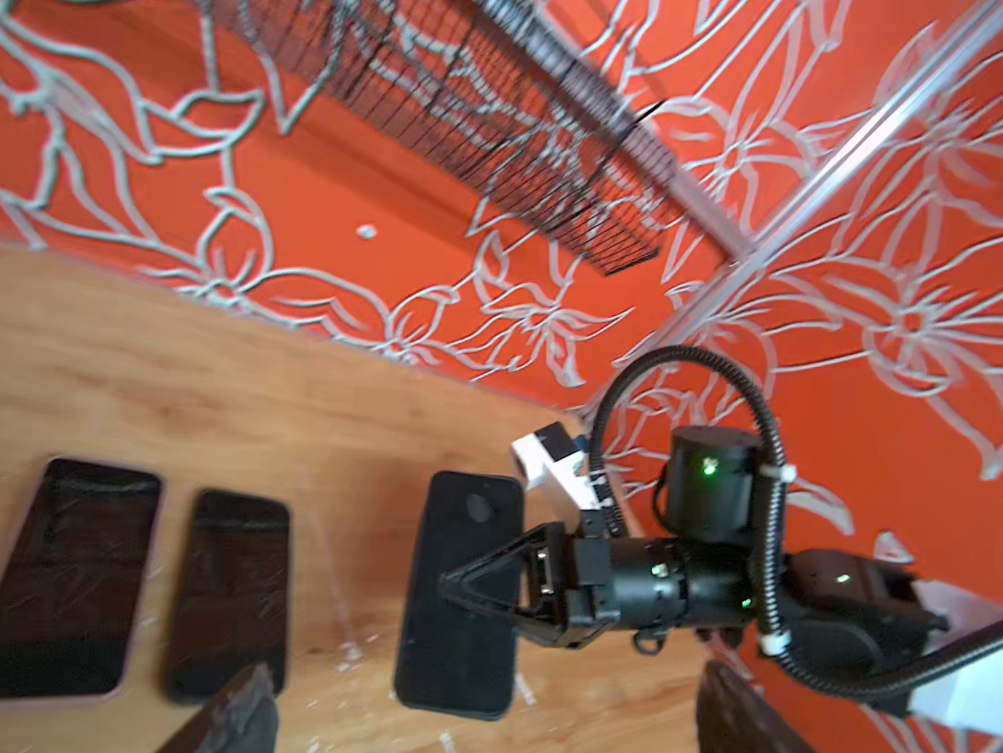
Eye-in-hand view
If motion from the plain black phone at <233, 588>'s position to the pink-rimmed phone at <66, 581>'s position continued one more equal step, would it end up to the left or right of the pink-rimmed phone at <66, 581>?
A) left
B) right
A) left
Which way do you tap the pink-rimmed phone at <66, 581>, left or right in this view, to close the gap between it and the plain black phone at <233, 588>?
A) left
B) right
B) right
